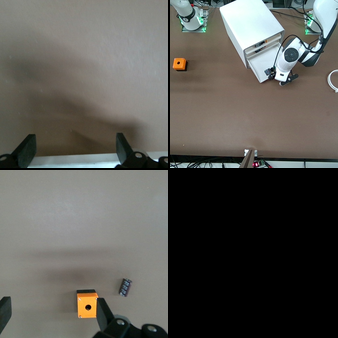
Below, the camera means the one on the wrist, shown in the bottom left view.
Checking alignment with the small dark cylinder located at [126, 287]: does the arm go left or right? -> right
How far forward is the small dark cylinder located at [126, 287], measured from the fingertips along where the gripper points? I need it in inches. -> 14.0
